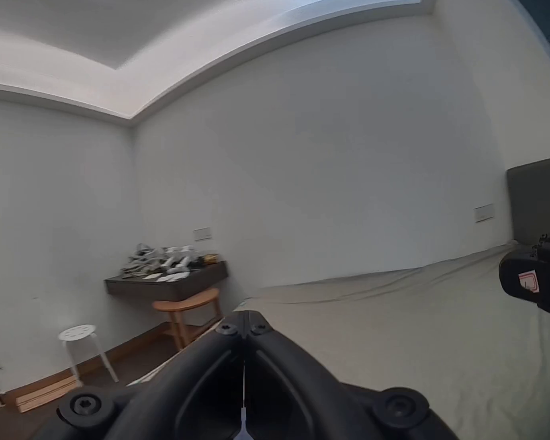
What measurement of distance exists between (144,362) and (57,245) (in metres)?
1.236

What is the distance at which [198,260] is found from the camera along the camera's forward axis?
1.612m

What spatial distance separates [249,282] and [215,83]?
172.1 centimetres

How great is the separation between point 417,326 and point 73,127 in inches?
110.59

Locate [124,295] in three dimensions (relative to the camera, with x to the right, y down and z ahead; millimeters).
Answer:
(-1200, 634, 1501)

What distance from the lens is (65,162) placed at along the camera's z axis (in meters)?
1.336

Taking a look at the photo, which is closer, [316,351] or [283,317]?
[316,351]

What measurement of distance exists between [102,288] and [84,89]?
1.946 m

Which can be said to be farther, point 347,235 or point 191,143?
point 191,143

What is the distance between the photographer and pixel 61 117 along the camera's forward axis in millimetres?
1267

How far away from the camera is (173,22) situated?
120.9 centimetres

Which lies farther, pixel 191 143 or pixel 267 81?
pixel 191 143

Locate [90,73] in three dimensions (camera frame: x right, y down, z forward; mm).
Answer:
(-1640, -1367, 1289)

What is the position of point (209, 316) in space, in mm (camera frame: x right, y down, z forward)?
(-565, 867, 1844)

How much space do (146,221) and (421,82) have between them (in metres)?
2.721

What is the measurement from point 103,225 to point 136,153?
0.885m

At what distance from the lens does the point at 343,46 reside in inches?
52.19

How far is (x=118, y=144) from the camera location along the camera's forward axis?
74.80 inches

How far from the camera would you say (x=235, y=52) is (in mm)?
1470

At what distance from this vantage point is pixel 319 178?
1507mm

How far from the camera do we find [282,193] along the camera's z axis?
5.253 ft

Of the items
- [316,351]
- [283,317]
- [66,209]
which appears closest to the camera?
[316,351]

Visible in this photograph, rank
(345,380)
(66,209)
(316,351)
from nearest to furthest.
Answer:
1. (345,380)
2. (316,351)
3. (66,209)
